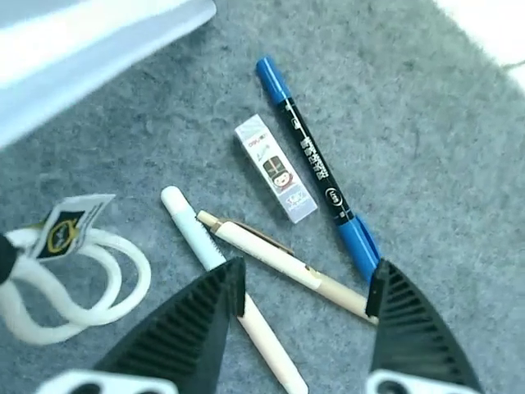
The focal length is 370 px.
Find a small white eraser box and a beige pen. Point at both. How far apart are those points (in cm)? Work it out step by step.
Small white eraser box: at (274, 169), depth ≈ 19.8 cm
Beige pen: at (280, 261), depth ≈ 20.6 cm
Offset in the image plane ≈ 5.1 cm
Depth offset = 20.6 - 19.8 = 0.8 cm
Total distance = sqrt(offset in the image plane^2 + depth offset^2) = sqrt(5.1^2 + 0.8^2) = 5.2 cm
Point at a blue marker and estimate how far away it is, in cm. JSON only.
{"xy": [316, 169], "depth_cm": 20.5}
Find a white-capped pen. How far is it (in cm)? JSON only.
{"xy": [193, 230], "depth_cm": 20.2}
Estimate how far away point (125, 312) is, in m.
0.207
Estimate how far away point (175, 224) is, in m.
0.204
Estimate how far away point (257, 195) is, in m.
0.213
